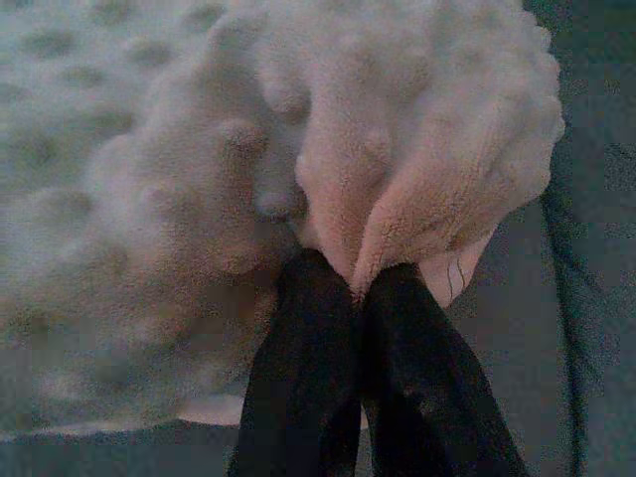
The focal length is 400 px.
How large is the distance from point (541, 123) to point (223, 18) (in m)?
0.079

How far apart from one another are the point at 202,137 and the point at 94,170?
0.022m

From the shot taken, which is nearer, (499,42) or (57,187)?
(57,187)

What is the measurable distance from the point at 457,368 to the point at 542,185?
0.192ft

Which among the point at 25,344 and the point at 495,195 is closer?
the point at 25,344

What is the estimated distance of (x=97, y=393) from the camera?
0.249 feet

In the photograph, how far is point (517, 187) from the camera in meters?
0.092

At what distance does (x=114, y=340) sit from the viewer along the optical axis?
0.235ft

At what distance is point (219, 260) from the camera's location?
0.078 metres

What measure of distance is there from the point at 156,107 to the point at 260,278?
41mm

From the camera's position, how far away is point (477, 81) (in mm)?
95

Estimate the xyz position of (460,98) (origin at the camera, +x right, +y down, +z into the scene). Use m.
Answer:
(0.032, -0.031, 0.091)

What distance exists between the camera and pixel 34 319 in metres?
0.066

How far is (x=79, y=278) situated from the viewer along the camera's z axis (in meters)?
0.067

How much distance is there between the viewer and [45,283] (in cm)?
6.6

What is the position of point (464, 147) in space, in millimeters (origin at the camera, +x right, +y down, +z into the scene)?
(31, -18, 84)

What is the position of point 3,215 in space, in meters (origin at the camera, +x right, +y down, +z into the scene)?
(-0.055, -0.003, 0.070)

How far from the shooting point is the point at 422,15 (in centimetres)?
9.6

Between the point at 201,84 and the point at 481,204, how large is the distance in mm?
64

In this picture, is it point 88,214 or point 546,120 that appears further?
point 546,120

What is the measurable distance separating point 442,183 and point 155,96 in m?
0.062
